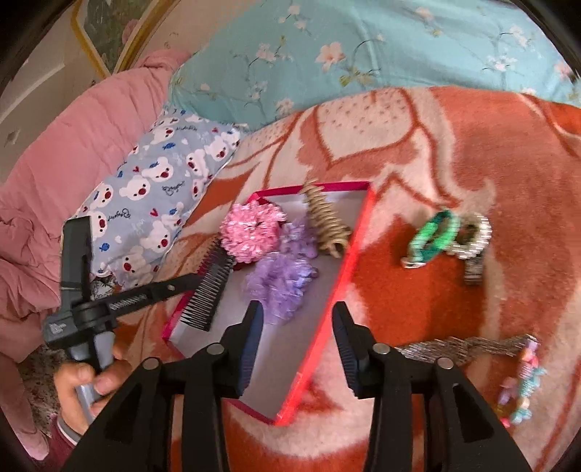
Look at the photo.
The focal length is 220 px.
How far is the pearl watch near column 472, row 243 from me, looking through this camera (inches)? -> About 7.0 in.
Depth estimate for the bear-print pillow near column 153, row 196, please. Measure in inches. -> About 16.2 in.
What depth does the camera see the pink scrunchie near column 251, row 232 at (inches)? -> About 11.2 in.
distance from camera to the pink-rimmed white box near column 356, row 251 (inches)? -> About 9.1 in.
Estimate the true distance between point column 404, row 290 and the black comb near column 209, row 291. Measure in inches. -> About 9.5 in.
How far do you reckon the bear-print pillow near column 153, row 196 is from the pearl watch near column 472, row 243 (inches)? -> About 22.0 in.
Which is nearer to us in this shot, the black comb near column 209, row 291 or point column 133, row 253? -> The black comb near column 209, row 291.
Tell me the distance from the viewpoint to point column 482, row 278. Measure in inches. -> About 6.3 in.
